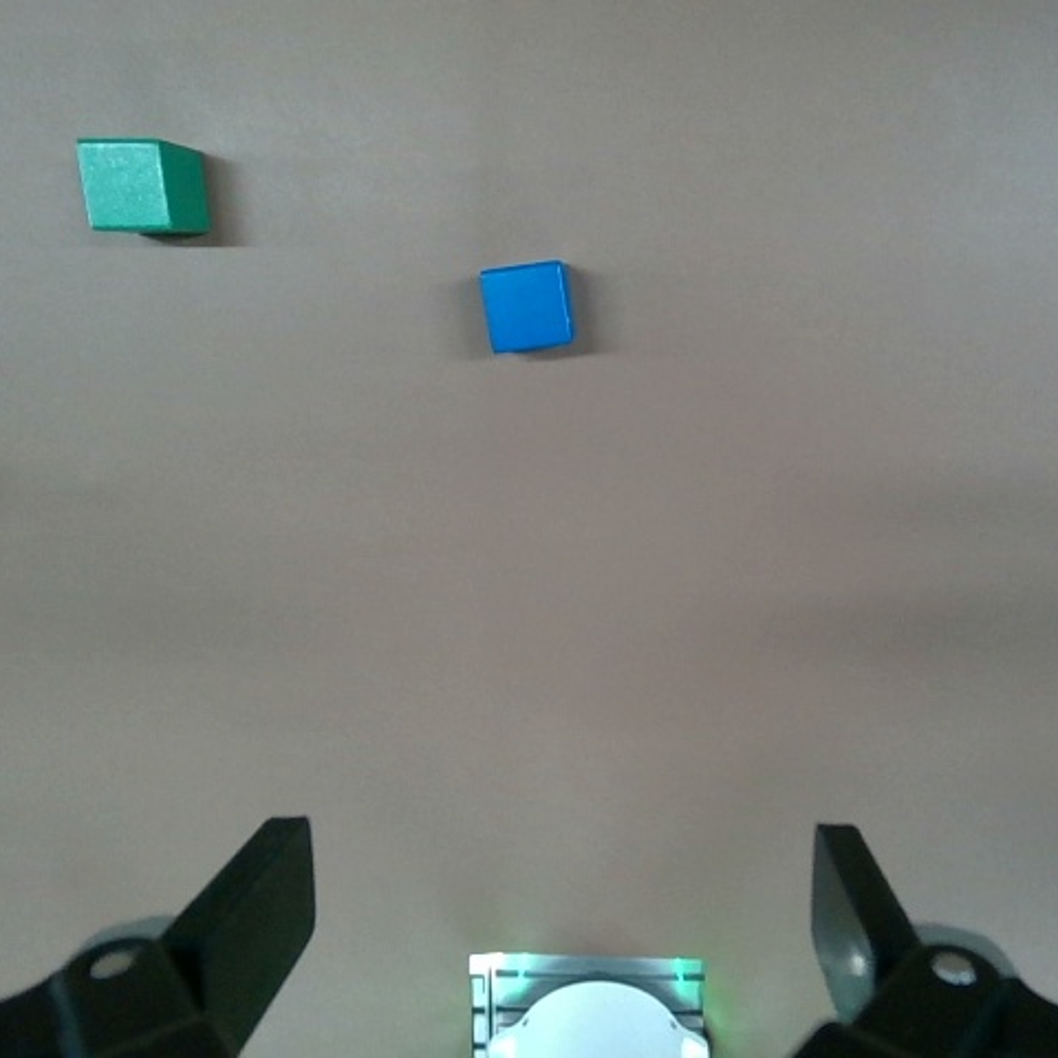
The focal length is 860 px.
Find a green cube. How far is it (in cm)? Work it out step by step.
Position in the image: (146, 186)
Opposite edges: (143, 139), (143, 232)
Apparent span = 232 - 139 = 93 px
True span ≈ 5.1 cm
Depth = focal length × true span / apparent span = 860 × 5.1 / 93 = 47.2 cm
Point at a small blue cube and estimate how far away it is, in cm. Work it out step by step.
Position in the image: (523, 296)
Opposite edges: (522, 266), (534, 349)
Apparent span = √((534 - 522)² + (349 - 266)²) = 84 px
True span ≈ 4.9 cm
Depth = focal length × true span / apparent span = 860 × 4.9 / 84 = 50.2 cm
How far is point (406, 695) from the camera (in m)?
0.641
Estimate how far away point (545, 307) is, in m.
0.515
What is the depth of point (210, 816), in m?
0.670
